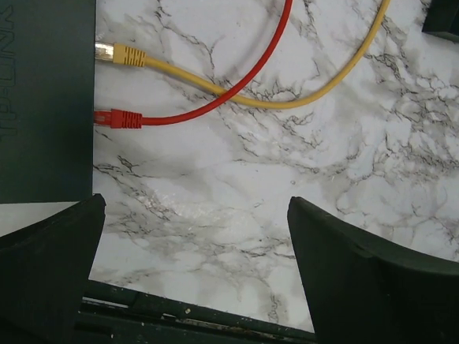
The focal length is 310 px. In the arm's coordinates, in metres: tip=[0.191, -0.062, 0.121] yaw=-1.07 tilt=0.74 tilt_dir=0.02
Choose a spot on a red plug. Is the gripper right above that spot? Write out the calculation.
Red plug: at (118, 118)
Going straight down, the gripper lands at: (148, 160)
Offset right in the image ≈ -0.023 m
Offset up in the image ≈ 0.035 m
Image right, in the arm's axes = (cos(yaw), sin(yaw)) = (cos(-1.07), sin(-1.07)) = (0.480, -0.877)
Image up, in the arm's axes = (-sin(yaw), cos(yaw)) = (0.877, 0.480)
Move = offset right · image right + offset up · image up = -0.023 · (0.480, -0.877) + 0.035 · (0.877, 0.480) = (0.020, 0.037) m
New position = tip + move = (0.191, -0.062) + (0.020, 0.037) = (0.211, -0.025) m
Length of the move = √(0.020² + 0.037²) = 0.042 m
Lined up (within 0.02 m)? 0.042 ≥ 0.02, so no
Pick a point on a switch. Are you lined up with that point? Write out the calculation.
Switch: at (24, 91)
Going straight down, the gripper lands at: (148, 160)
Offset right in the image ≈ -0.077 m
Offset up in the image ≈ 0.055 m
Image right, in the arm's axes = (cos(yaw), sin(yaw)) = (cos(-1.07), sin(-1.07)) = (0.480, -0.877)
Image up, in the arm's axes = (-sin(yaw), cos(yaw)) = (0.877, 0.480)
Move = offset right · image right + offset up · image up = -0.077 · (0.480, -0.877) + 0.055 · (0.877, 0.480) = (0.011, 0.094) m
New position = tip + move = (0.191, -0.062) + (0.011, 0.094) = (0.202, 0.032) m
Length of the move = √(0.011² + 0.094²) = 0.095 m
Lined up (within 0.02 m)? 0.095 ≥ 0.02, so no
